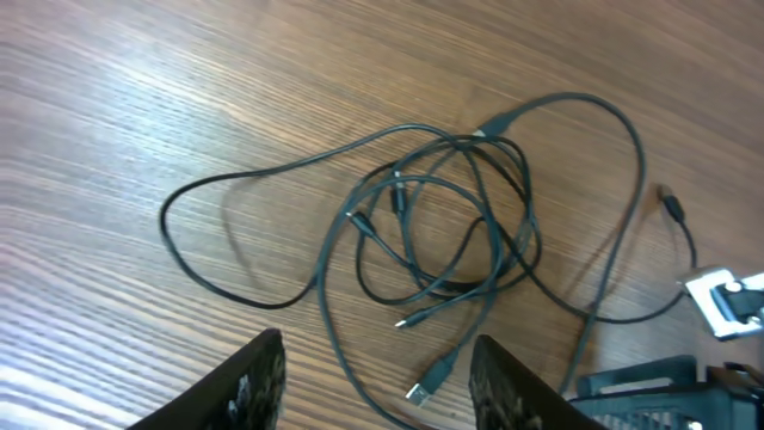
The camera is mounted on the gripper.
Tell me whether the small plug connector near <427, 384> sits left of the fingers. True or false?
False.
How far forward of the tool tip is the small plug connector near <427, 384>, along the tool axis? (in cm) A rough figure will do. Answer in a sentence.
The approach-axis offset between the TCP and the small plug connector near <427, 384> is 13 centimeters.
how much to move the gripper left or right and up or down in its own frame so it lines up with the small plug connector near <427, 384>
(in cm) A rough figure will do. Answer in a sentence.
To line the gripper up with the small plug connector near <427, 384> in its own frame, it should move 3 centimeters to the right and 16 centimeters down.
